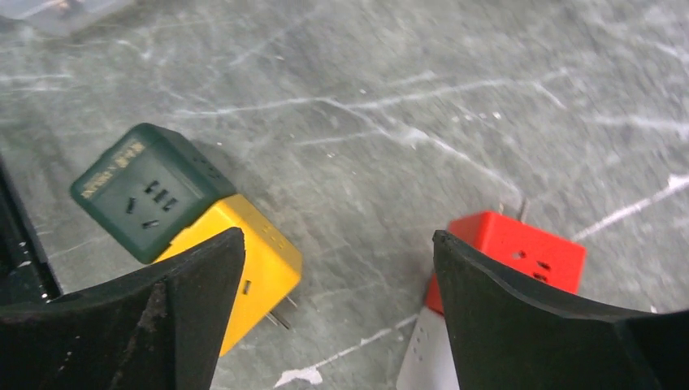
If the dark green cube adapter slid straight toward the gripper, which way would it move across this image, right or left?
Right
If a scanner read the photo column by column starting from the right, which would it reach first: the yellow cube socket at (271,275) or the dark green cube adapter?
The yellow cube socket
